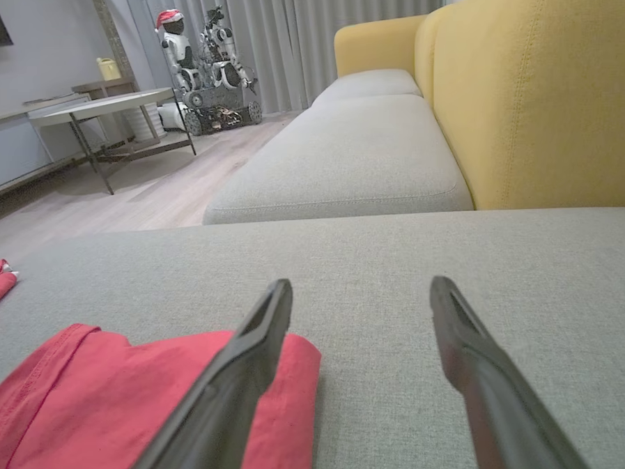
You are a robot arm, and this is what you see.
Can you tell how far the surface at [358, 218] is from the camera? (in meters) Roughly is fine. 0.50 m, roughly.
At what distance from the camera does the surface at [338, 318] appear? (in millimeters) 299 mm.
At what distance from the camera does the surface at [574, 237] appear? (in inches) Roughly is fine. 14 in.
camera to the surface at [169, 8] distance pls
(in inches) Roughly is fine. I'd estimate 145 in.
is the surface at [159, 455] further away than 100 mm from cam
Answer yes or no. no
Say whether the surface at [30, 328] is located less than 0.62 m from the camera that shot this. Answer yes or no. yes
